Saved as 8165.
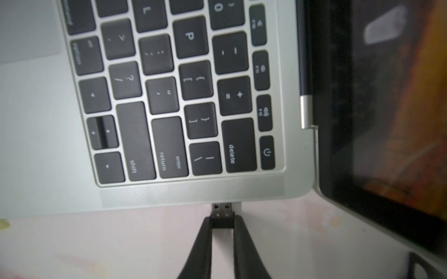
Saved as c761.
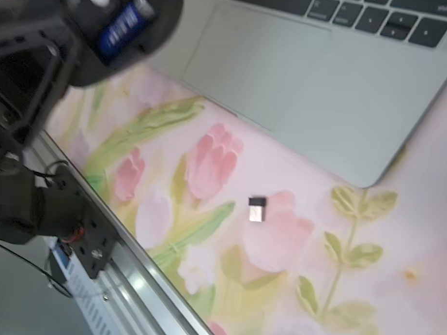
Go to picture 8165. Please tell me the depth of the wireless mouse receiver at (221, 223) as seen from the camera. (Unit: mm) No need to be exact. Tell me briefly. The range from the camera to the wireless mouse receiver at (221, 223) is 92mm.
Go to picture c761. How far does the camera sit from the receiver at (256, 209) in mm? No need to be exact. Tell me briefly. The receiver at (256, 209) lies at roughly 296mm from the camera.
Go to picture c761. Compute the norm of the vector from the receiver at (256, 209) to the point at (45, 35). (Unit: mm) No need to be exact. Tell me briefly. Between the receiver at (256, 209) and the point at (45, 35), the distance is 210mm.
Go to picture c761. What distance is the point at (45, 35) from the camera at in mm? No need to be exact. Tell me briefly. The point at (45, 35) lies at roughly 146mm from the camera.
